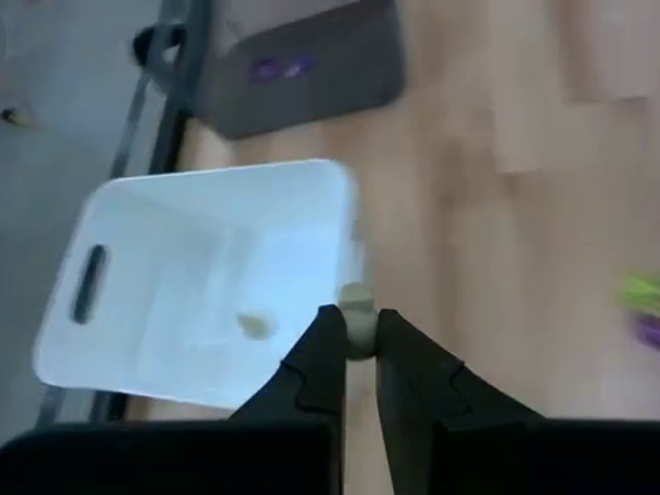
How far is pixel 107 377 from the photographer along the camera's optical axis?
287mm

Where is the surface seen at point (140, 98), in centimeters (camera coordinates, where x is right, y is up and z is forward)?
(-80.6, 63.6, 187.7)

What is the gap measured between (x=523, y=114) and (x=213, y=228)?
23.7 cm

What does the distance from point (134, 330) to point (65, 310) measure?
0.057 metres

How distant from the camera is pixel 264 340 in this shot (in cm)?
30.5

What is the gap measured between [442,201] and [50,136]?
2.257 metres

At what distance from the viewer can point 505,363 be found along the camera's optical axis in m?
0.252

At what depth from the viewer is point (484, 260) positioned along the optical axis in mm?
277

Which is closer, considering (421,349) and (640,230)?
(421,349)

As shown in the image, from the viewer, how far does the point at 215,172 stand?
0.894ft

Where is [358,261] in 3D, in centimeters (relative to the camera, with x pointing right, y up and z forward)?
(1.6, -0.8, 25.3)

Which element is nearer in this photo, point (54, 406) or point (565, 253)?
point (565, 253)

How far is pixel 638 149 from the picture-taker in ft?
0.888

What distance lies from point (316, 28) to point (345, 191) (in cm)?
24.0

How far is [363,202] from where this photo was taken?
1.061ft

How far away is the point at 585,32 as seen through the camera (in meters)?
0.313

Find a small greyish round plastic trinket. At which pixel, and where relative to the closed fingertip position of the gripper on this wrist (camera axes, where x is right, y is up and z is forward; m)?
(355, 326), offset (-0.002, 0.003, -0.014)

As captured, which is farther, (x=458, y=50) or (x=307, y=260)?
(x=458, y=50)

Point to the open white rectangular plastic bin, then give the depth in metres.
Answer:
(138, 235), 0.332 metres
